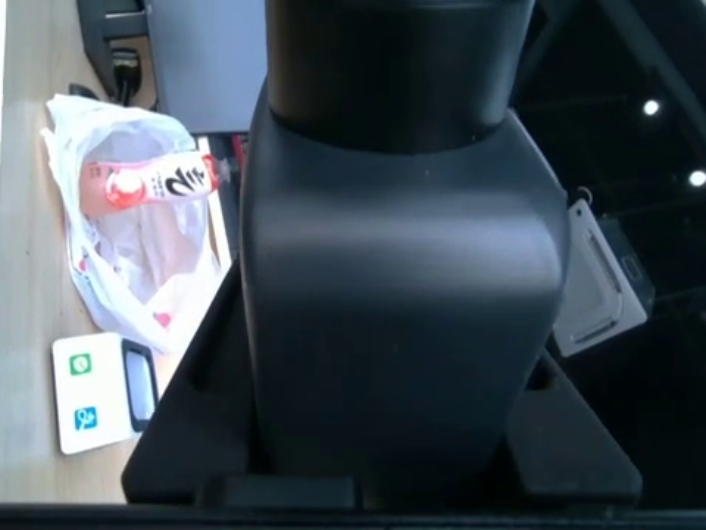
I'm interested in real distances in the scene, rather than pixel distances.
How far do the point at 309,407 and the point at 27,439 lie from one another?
373 millimetres

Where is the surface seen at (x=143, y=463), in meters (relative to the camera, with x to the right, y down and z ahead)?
(-0.030, 0.029, 0.067)

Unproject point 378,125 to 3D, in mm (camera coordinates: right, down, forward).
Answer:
(3, -17, 58)

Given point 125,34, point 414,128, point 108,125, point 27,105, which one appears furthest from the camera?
point 125,34

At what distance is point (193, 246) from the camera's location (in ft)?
2.325

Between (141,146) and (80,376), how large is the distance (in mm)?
350

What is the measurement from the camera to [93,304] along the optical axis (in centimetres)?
52.3

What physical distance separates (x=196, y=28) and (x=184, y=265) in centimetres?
55.5

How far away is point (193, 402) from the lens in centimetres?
7.6

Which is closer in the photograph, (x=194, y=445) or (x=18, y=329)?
(x=194, y=445)

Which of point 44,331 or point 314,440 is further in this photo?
point 44,331

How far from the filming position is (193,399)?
0.077 meters

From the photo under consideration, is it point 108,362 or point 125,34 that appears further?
point 125,34

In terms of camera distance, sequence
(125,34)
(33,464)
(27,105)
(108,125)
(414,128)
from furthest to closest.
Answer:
(125,34) > (108,125) > (27,105) > (33,464) > (414,128)

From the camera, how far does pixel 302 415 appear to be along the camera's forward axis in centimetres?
6.8

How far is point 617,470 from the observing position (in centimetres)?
7.2

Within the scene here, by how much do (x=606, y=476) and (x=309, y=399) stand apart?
0.144 ft

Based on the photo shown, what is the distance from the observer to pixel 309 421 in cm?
6.9

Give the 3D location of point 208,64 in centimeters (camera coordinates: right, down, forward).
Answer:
(-29.1, -40.3, 94.8)

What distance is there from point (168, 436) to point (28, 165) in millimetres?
476

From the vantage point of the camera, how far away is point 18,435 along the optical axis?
32.7 cm

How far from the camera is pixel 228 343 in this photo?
8.7 centimetres
